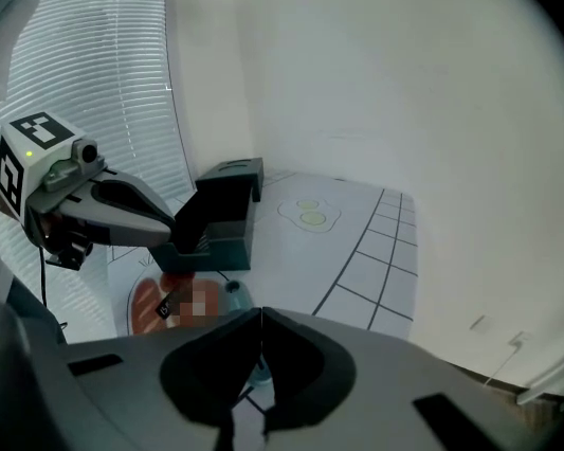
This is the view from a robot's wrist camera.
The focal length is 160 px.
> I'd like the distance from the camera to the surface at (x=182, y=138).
Depth: 42.3 cm.
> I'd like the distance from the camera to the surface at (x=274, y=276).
Depth: 18.0 cm.
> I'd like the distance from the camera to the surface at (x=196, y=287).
Depth: 16.1 cm.
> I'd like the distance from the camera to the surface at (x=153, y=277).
Depth: 16.8 cm.
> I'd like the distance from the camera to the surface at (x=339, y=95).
Depth: 37.9 cm.
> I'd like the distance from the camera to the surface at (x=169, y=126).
Depth: 39.6 cm.
